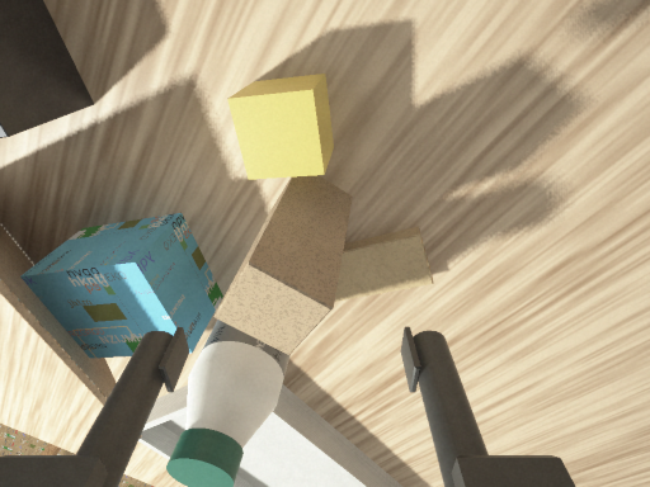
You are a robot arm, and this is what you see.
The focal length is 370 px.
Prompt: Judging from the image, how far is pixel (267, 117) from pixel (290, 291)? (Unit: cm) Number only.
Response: 7.9

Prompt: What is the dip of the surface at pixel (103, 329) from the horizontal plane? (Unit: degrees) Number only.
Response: 0

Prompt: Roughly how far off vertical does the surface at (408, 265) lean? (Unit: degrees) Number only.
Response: 90

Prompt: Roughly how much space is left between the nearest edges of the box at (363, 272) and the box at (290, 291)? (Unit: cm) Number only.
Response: 0.9

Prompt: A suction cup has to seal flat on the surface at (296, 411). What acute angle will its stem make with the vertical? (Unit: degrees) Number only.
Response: 90

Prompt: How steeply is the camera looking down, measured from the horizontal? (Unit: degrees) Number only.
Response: 55

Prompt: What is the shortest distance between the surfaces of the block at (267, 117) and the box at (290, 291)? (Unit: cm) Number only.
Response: 0.8

